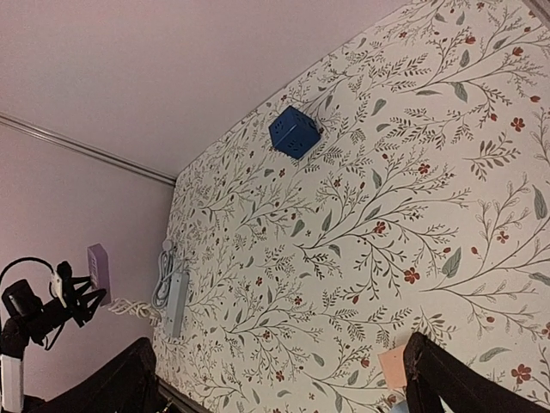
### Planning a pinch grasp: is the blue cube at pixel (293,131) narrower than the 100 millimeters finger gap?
Yes

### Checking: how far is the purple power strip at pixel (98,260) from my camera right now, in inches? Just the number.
20.9

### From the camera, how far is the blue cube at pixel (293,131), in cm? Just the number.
45.9

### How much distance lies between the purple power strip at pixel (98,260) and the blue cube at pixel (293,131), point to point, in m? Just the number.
0.469

